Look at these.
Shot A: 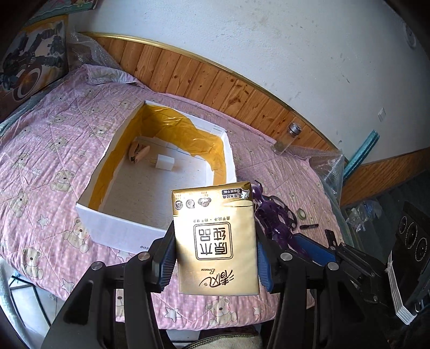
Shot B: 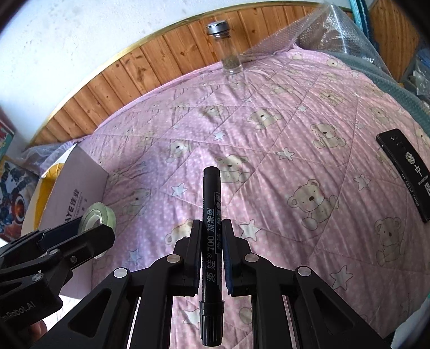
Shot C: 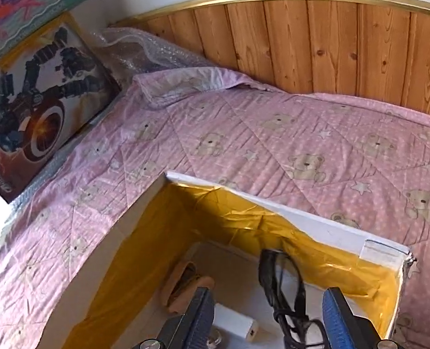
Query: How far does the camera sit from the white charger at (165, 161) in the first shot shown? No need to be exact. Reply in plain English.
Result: In camera coordinates, the white charger at (165, 161) in the first shot shown has a depth of 0.38 metres.
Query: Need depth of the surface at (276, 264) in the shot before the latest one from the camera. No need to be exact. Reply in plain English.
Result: The distance from the camera to the surface at (276, 264) in the shot before the latest one is 0.16 metres.
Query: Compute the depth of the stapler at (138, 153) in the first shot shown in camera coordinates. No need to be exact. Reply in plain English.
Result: Measured from the camera, the stapler at (138, 153) in the first shot shown is 0.36 metres away.
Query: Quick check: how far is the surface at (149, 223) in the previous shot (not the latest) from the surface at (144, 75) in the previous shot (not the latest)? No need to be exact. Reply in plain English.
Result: The surface at (149, 223) in the previous shot (not the latest) and the surface at (144, 75) in the previous shot (not the latest) sit about 0.57 metres from each other.
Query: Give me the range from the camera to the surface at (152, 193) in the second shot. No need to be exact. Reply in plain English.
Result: The camera sees the surface at (152, 193) in the second shot at a depth of 0.29 metres.
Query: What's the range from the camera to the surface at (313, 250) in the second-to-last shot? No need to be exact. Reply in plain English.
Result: The surface at (313, 250) in the second-to-last shot lies at roughly 0.16 metres from the camera.
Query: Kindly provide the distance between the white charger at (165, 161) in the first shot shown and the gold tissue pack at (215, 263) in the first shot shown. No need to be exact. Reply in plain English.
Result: The white charger at (165, 161) in the first shot shown and the gold tissue pack at (215, 263) in the first shot shown are 0.32 metres apart.
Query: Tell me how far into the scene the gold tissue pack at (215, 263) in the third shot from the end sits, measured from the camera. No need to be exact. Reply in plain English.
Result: The range from the camera to the gold tissue pack at (215, 263) in the third shot from the end is 0.09 metres.
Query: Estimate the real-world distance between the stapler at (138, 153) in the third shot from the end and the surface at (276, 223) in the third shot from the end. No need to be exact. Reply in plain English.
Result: Measured point to point, the stapler at (138, 153) in the third shot from the end and the surface at (276, 223) in the third shot from the end are 0.34 metres apart.
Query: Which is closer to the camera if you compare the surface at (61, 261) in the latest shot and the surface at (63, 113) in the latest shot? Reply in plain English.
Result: Checking the surface at (61, 261) in the latest shot against the surface at (63, 113) in the latest shot, the one with less depth is the surface at (61, 261) in the latest shot.
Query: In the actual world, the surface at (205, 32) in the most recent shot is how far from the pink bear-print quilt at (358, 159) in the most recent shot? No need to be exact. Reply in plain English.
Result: The surface at (205, 32) in the most recent shot and the pink bear-print quilt at (358, 159) in the most recent shot are 0.46 metres apart.
